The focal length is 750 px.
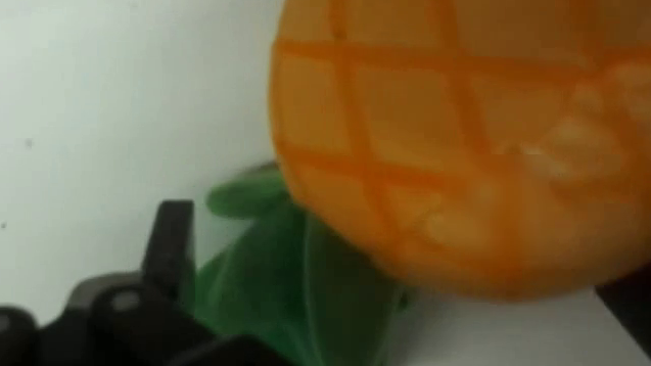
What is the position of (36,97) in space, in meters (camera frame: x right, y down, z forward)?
(-0.073, -0.021, 0.182)

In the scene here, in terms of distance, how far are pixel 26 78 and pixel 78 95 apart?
0.046ft

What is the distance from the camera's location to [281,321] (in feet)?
0.507

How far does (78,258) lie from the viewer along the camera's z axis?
19.2cm

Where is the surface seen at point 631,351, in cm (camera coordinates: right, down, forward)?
(7.4, 4.1, 19.6)

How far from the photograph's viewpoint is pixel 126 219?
0.620 feet

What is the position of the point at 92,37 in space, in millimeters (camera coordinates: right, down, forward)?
(-57, -36, 178)

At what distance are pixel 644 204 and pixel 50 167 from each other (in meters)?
0.139

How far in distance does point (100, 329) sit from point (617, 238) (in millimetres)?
73

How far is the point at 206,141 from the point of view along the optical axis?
0.605 feet

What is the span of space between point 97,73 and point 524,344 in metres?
0.126

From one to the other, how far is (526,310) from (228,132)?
8.6 cm

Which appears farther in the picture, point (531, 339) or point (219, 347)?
point (531, 339)

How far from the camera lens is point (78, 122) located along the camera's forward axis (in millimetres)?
183

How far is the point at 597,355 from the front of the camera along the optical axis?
19.6cm

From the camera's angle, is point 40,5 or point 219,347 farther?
point 40,5

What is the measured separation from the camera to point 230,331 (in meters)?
0.158

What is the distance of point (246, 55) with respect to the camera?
0.179 meters

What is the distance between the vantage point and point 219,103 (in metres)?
0.182

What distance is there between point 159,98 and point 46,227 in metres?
0.046
